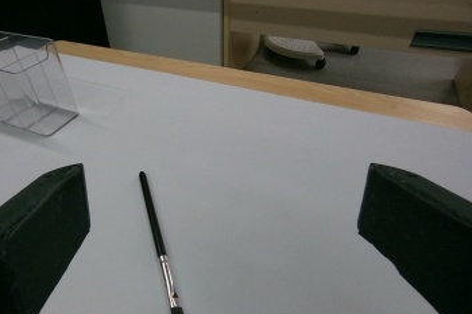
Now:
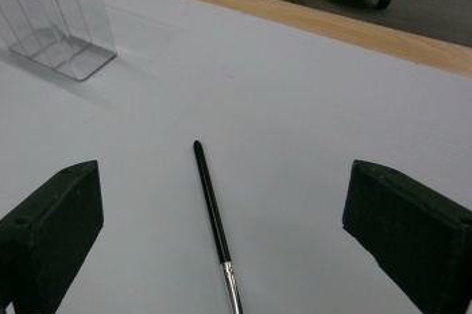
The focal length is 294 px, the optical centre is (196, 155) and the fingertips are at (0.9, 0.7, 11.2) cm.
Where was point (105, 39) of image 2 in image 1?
[69, 103]
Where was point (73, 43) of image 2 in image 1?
[42, 108]
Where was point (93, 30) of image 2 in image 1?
[59, 97]
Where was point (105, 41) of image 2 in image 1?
[69, 104]
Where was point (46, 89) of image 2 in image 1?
[17, 145]
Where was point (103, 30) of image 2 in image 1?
[66, 96]
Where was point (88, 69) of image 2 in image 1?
[54, 126]
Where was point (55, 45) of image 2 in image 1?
[27, 110]
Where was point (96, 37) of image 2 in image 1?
[61, 102]
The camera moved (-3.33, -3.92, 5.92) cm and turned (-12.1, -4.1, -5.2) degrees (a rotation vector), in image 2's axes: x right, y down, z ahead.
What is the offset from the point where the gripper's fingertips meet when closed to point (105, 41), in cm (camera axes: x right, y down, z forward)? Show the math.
Same point in image 1: (69, 104)
Lens distortion: small
Without the rotation = (69, 104) rotated by (12.1, 4.1, 5.2) degrees = (94, 28)
Disparity in y = 28 - 41 = -13 px
Pixels from centre = 28 - 155 = -127 px
Depth = (focal length × move down - pixels from centre × move ahead) / disparity = (294 × (-3.92) - (-127) × 5.92) / (-13) = (-1152.48 - (-751.84)) / (-13) = -400.64 / (-13) = 30.8 cm
Right of the camera = (x - centre x) × depth / focal length = (105 - 196) × 30.8 / 294 = -9.5 cm
Down from the camera = (y - centre y) × depth / focal length = (41 - 155) × 30.8 / 294 = -11.9 cm
Offset = (right, down, depth) - fingertips = (-9.5, -11.9, 30.8) - (0.9, 0.7, 11.2) = (-10.4, -12.6, 19.6) cm
Would closing now pinch that exact spot? no
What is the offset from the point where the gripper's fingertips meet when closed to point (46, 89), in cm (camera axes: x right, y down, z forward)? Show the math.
Same point in image 1: (17, 145)
Lens distortion: small
Without the rotation = (17, 145) rotated by (12.1, 4.1, 5.2) degrees = (43, 68)
Disparity in y = 68 - 89 = -21 px
Pixels from centre = 68 - 155 = -87 px
Depth = (focal length × move down - pixels from centre × move ahead) / disparity = (294 × (-3.92) - (-87) × 5.92) / (-21) = (-1152.48 - (-515.04)) / (-21) = -637.44 / (-21) = 30.4 cm
Right of the camera ≈ -15.6 cm
Down from the camera ≈ -6.9 cm
Offset = (right, down, depth) - fingertips = (-15.6, -6.9, 30.4) - (0.9, 0.7, 11.2) = (-16.5, -7.6, 19.2) cm
Would closing now pinch that exact spot? no
